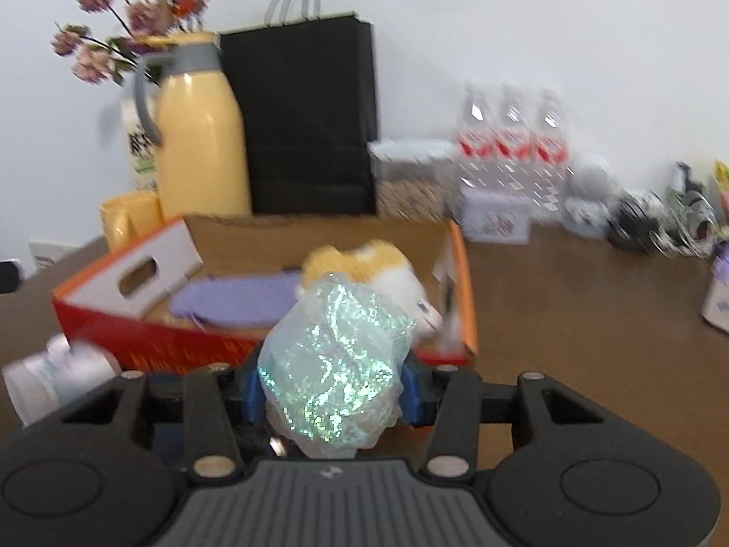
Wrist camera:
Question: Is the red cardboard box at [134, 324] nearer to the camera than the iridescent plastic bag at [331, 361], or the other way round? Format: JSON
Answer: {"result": "iridescent plastic bag"}

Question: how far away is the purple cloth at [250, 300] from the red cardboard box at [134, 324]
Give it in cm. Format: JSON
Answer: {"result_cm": 15.3}

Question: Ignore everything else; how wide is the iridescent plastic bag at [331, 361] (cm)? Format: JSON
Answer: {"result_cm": 4.7}

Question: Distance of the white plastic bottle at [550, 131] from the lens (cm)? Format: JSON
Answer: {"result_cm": 53.9}

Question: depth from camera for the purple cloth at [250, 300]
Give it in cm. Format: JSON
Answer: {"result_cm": 39.8}

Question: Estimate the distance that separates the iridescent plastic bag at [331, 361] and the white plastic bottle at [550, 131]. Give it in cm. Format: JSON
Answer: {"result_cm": 59.3}

